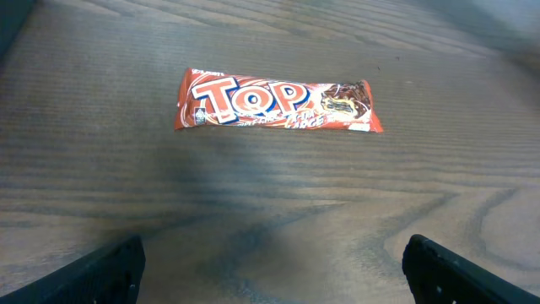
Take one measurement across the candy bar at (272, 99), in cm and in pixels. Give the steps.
Real size ≈ 17.0 cm
Edge pixels: (178, 98), (372, 102)
Size in pixels = sqrt((372 - 178)^2 + (102 - 98)^2) = 194 px
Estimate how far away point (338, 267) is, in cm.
19.0
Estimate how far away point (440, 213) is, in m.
0.233
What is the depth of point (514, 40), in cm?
41.1
